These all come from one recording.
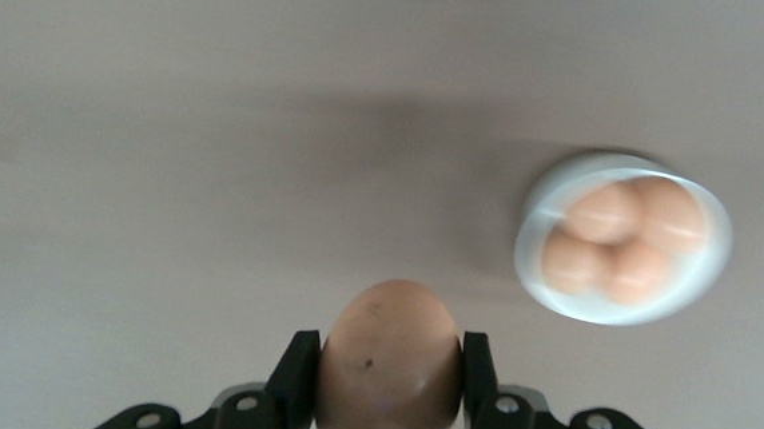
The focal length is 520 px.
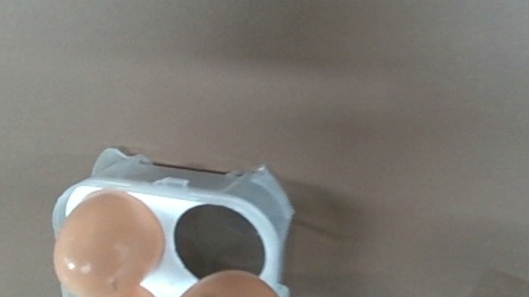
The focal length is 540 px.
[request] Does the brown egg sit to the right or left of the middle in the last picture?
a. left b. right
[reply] a
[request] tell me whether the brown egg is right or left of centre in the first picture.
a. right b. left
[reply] a
